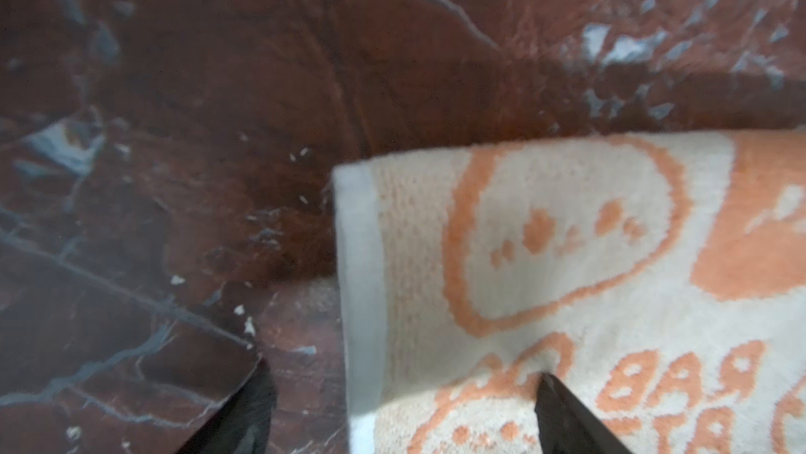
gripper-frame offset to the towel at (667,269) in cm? 6.5 centimetres to the right, 3.7 centimetres up and 0.5 centimetres forward in the gripper frame.
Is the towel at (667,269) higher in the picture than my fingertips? Yes.
